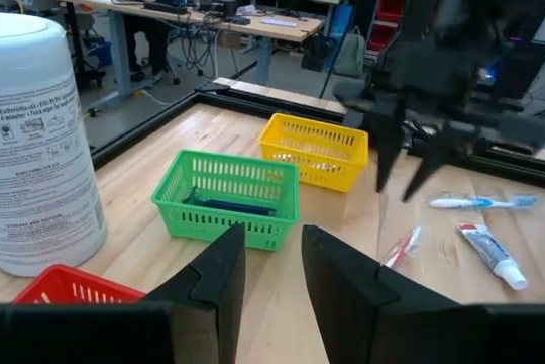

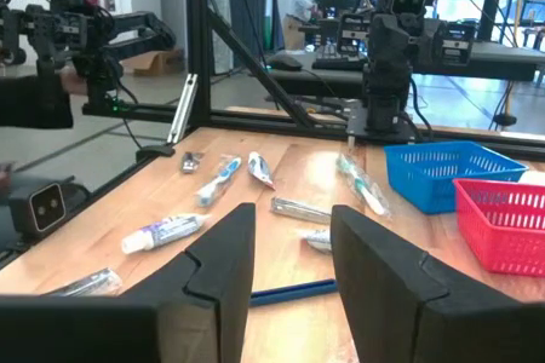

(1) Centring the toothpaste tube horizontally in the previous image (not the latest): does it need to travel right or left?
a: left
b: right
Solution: a
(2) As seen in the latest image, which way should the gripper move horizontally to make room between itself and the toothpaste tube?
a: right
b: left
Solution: a
